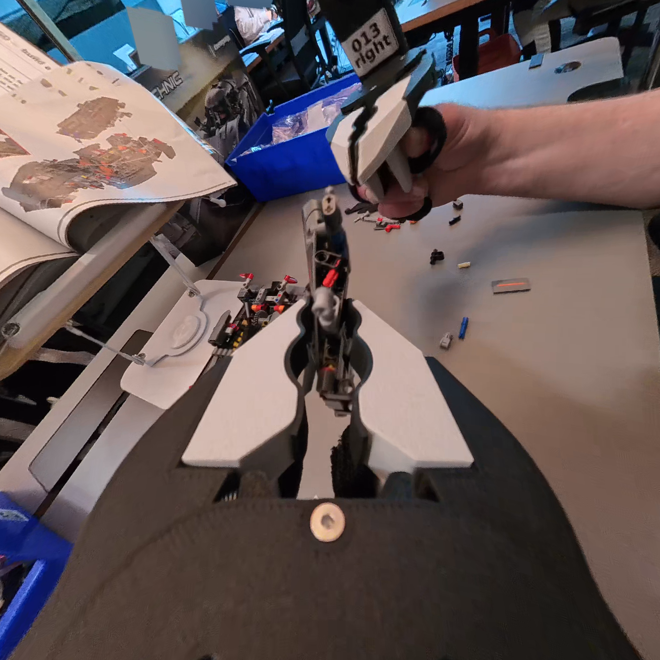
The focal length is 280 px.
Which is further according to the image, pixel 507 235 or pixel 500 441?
pixel 507 235

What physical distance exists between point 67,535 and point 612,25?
2324mm

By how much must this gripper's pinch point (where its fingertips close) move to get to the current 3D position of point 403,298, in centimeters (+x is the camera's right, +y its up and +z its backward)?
(8.8, 2.3, -18.1)

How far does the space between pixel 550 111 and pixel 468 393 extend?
31.6cm

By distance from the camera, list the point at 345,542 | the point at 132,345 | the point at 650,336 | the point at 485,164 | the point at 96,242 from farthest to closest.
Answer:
1. the point at 132,345
2. the point at 96,242
3. the point at 485,164
4. the point at 650,336
5. the point at 345,542

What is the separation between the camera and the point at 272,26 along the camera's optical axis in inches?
83.16

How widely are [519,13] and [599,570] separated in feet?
6.864

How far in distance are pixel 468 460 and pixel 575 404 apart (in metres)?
0.223

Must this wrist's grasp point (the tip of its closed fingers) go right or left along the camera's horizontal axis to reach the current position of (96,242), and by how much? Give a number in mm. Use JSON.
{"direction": "left", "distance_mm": 258}

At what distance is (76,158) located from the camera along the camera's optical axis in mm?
309

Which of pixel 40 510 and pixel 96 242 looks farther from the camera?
pixel 40 510

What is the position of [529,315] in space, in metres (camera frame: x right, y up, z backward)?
(0.191, 0.014, -0.266)

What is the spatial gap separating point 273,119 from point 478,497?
813 mm

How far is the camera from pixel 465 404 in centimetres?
7.6

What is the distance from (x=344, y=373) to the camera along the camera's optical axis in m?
0.134

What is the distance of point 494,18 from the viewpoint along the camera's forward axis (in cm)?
164.9

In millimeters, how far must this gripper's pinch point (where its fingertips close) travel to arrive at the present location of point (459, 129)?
219

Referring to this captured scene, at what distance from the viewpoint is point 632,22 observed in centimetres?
137.0

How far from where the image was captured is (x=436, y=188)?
0.934 feet

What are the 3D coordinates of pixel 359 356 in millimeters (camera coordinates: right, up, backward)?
(11, -10, -102)

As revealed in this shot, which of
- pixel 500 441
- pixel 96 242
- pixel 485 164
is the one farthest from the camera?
pixel 96 242

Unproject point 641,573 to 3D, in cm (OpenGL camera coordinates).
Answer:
(18.1, -14.2, -16.1)

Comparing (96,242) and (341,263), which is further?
(96,242)

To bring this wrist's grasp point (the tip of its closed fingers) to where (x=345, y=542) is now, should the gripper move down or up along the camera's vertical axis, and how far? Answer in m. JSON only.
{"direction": "down", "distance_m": 0.051}

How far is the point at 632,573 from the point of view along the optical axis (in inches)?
6.38

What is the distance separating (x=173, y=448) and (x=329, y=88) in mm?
739

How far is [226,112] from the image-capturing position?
1.833ft
